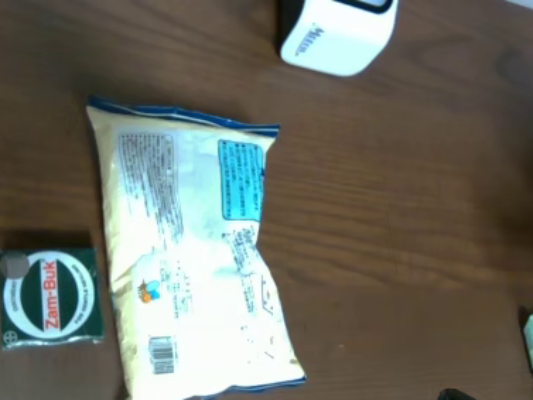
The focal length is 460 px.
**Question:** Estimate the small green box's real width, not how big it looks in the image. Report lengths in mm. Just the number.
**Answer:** 60

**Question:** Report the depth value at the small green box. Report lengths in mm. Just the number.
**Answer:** 295

